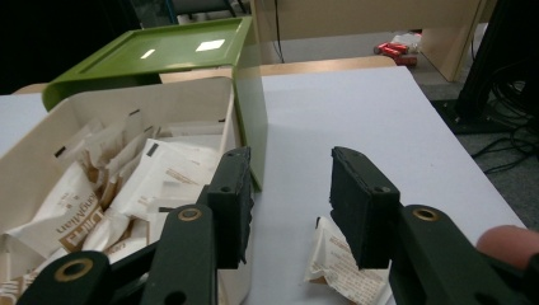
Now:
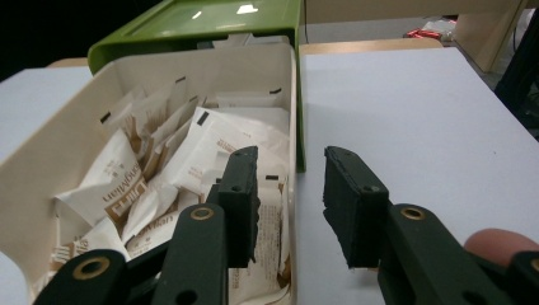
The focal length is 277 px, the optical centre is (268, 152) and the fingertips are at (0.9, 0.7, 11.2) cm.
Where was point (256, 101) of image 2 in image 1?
[206, 129]
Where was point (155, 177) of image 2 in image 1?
[110, 206]
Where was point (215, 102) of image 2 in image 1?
[169, 131]
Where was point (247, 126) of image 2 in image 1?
[196, 154]
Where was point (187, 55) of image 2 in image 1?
[140, 90]
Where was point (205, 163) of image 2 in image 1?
[153, 192]
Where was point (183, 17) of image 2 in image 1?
[138, 53]
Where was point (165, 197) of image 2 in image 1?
[117, 226]
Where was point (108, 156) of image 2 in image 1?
[63, 189]
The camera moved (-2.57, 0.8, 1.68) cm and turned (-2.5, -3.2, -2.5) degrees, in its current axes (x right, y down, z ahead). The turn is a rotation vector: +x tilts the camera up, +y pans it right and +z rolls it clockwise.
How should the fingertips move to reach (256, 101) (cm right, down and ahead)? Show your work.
Match in image 1: (206, 129)
Lens distortion: small
Corrected for the turn = (206, 129) rotated by (2.5, 3.2, 2.5) degrees = (223, 115)
Parallax in x = 223 - 256 = -33 px
Pixels from centre = 223 - 268 = -45 px
Depth = (focal length · move right - pixels from centre · move ahead) / parallax = (277 · (-2.57) - (-45) · 1.68) / (-33) = (-711.89 - (-75.6)) / (-33) = -636.29 / (-33) = 19.3 cm
Right of the camera = (x - centre x) · depth / focal length = (256 - 268) · 19.3 / 277 = -0.8 cm
Down from the camera = (y - centre y) · depth / focal length = (101 - 152) · 19.3 / 277 = -3.6 cm
Offset = (right, down, depth) - fingertips = (-0.8, -3.6, 19.3) - (0.9, 0.7, 11.2) = (-1.7, -4.3, 8.1) cm
Between the fingers? no
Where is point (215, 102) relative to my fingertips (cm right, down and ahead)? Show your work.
Match in image 1: (169, 131)
Lens distortion: small
Corrected for the turn = (169, 131) rotated by (2.5, 3.2, 2.5) degrees = (187, 115)
Parallax in x = 187 - 215 = -28 px
Pixels from centre = 187 - 268 = -81 px
Depth = (focal length · move right - pixels from centre · move ahead) / parallax = (277 · (-2.57) - (-81) · 1.68) / (-28) = (-711.89 - (-136.08)) / (-28) = -575.81 / (-28) = 20.6 cm
Right of the camera = (x - centre x) · depth / focal length = (215 - 268) · 20.6 / 277 = -3.9 cm
Down from the camera = (y - centre y) · depth / focal length = (102 - 152) · 20.6 / 277 = -3.7 cm
Offset = (right, down, depth) - fingertips = (-3.9, -3.7, 20.6) - (0.9, 0.7, 11.2) = (-4.8, -4.4, 9.4) cm
Between the fingers? no
